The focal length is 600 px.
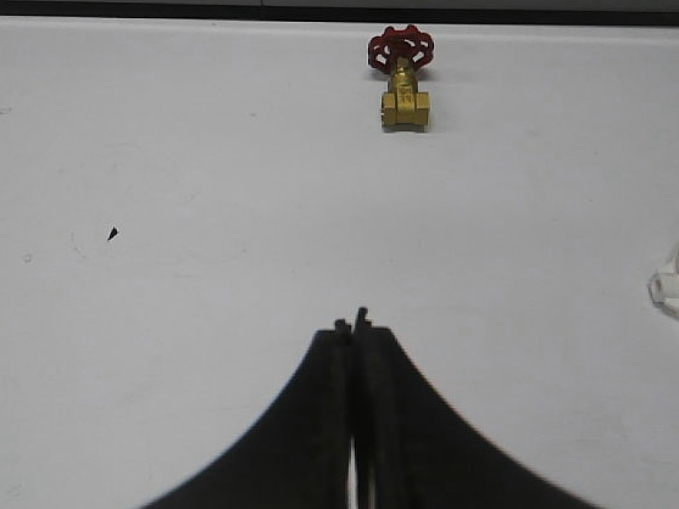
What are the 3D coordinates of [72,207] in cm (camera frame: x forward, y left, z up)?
(40.5, 17.8, 3.2)

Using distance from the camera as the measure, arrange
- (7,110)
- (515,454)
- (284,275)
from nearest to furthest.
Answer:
(515,454)
(284,275)
(7,110)

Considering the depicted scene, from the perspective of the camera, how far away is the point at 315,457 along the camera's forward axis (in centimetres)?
7.5

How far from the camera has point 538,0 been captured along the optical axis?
0.519 meters

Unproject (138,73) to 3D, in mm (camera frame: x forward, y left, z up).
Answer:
(481, 162, 146)

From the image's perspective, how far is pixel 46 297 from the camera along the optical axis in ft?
1.207

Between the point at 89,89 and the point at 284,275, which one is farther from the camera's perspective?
the point at 89,89

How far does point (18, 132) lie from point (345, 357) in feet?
1.389

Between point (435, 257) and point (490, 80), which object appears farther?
point (490, 80)

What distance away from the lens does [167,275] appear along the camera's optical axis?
0.377 meters

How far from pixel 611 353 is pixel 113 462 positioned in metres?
0.281

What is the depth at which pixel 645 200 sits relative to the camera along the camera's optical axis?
1.367 feet

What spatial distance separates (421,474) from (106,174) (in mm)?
400

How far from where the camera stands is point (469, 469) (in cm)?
7.1

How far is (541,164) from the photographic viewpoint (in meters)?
0.433

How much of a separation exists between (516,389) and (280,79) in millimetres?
298

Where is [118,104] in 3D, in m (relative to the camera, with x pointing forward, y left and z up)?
(0.461, 0.170, 0.116)

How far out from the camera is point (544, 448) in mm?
321

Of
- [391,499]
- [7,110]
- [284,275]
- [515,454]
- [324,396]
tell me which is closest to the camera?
[391,499]

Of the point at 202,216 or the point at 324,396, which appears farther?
the point at 202,216

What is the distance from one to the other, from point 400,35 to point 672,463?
0.331m

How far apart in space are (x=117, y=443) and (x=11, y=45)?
0.359 meters

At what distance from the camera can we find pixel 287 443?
7.8 centimetres
